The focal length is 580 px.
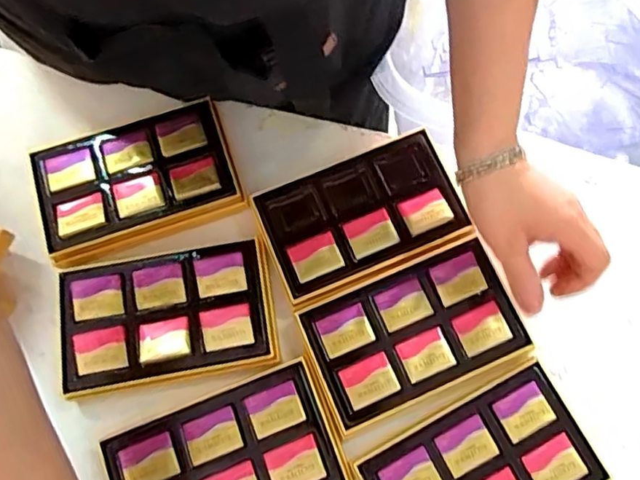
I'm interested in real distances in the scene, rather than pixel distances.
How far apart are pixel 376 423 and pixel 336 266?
12.7cm

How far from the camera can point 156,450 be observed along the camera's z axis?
0.445 m

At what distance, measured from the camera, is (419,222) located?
0.480 meters

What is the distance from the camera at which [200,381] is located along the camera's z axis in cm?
47.1

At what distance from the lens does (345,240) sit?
0.482 meters

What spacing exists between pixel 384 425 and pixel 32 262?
0.327 m

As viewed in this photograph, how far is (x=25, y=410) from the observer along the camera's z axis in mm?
323

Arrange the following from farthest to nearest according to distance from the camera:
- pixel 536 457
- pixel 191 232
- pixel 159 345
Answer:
pixel 191 232 → pixel 159 345 → pixel 536 457

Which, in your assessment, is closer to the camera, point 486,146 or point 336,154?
point 486,146

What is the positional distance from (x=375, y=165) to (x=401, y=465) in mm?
245

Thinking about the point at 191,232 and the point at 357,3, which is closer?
the point at 357,3

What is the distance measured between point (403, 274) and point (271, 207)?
125mm

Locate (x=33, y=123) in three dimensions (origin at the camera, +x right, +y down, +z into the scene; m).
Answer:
(-0.263, -0.108, 0.562)

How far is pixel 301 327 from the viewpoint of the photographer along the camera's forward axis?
463 mm

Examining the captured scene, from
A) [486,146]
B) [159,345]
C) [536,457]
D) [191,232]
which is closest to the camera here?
[486,146]

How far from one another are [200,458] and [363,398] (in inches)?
5.05

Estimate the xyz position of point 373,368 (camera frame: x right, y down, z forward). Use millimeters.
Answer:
(42, 100, 449)

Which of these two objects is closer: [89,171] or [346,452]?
[346,452]

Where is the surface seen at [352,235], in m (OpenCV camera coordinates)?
(0.028, -0.004, 0.483)

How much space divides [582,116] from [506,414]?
26.50 inches

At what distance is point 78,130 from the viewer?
0.575 metres

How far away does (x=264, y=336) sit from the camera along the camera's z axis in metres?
0.465

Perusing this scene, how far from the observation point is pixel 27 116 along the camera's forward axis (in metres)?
0.561
